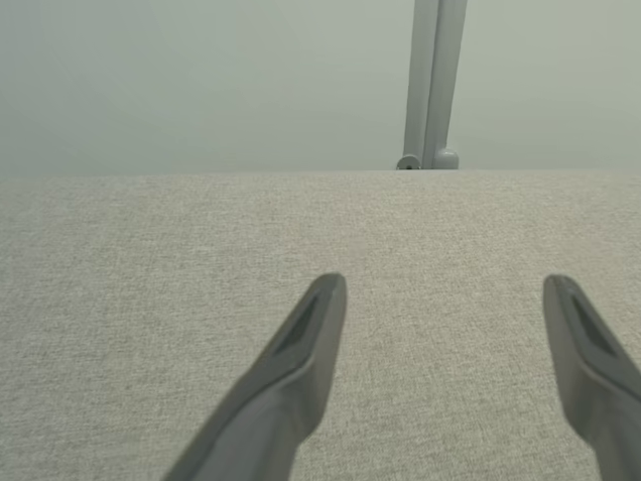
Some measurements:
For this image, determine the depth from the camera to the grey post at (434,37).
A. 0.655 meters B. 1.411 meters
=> A
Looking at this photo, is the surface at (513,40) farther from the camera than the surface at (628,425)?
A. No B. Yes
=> B
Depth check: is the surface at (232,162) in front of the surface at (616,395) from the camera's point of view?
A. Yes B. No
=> B
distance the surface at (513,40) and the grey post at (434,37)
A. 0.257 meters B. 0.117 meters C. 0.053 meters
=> B
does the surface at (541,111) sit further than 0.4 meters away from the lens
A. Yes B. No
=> A
